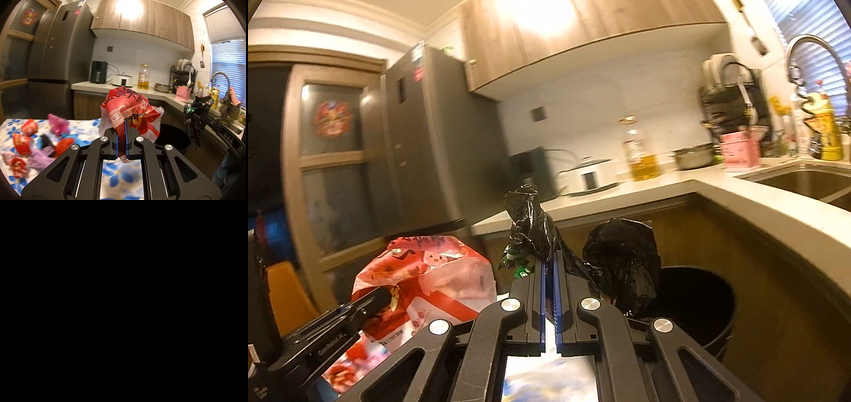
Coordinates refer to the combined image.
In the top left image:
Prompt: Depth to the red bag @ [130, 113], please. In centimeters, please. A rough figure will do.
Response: 12 cm

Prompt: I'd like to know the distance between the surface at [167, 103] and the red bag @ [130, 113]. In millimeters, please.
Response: 867 mm

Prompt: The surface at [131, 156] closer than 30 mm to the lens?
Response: No

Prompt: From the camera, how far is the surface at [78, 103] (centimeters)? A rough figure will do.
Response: 93 cm

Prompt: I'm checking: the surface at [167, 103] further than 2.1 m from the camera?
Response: No

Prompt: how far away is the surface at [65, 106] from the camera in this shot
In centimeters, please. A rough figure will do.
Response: 81 cm

